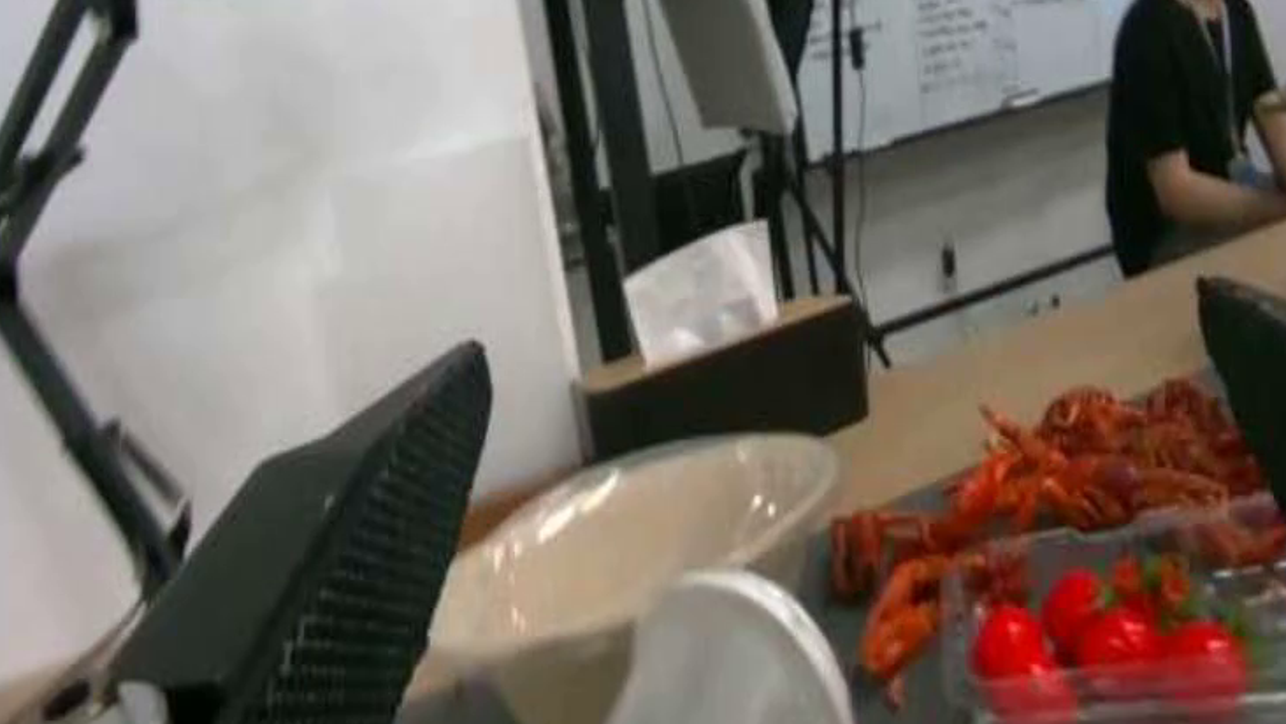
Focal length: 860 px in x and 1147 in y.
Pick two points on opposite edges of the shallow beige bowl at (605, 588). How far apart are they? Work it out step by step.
Real size: about 18.3 cm
Opposite edges: (491, 676), (805, 438)
Size in pixels = sqrt((805 - 491)^2 + (676 - 438)^2) = 394 px
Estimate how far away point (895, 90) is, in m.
2.771
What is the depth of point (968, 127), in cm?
291.3
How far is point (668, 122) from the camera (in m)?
2.791
